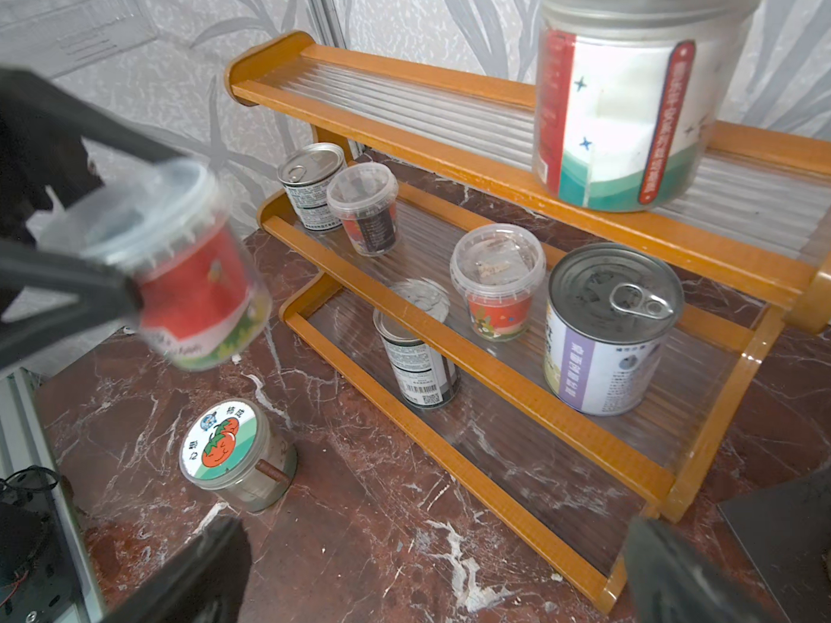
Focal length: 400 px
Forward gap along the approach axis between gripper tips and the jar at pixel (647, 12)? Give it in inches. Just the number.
4.2
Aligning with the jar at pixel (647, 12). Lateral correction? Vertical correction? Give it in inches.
2.9 right, 4.4 up
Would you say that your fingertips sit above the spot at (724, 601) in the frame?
yes
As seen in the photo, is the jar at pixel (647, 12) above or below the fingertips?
above
